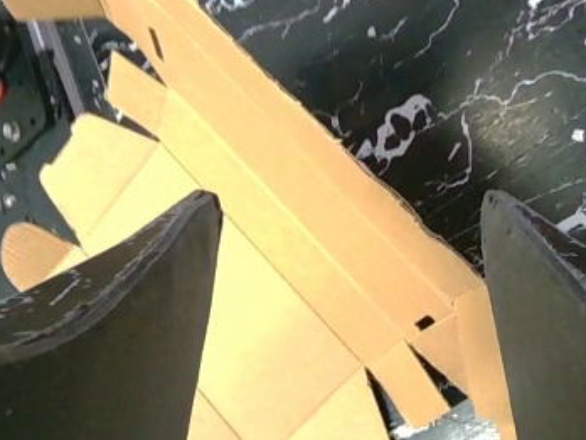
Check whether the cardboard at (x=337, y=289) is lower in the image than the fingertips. Yes.
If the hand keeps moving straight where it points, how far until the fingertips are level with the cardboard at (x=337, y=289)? Around 74 mm to go.
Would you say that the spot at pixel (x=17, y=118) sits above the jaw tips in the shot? Yes.
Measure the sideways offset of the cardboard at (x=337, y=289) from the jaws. About 10 mm to the left.
